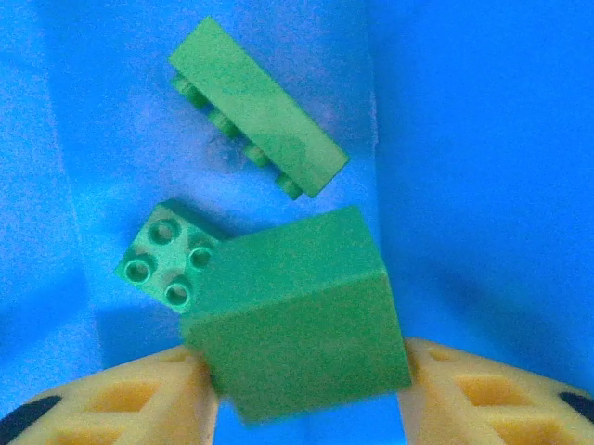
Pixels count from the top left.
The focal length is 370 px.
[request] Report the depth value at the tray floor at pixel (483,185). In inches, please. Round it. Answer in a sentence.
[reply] The tray floor at pixel (483,185) appears at a camera distance of 4 in.
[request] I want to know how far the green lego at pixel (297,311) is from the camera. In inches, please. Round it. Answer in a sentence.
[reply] From the lens, the green lego at pixel (297,311) is about 3 in away.
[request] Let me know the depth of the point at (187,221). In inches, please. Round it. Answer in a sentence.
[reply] The camera depth at the point at (187,221) is 5 in.
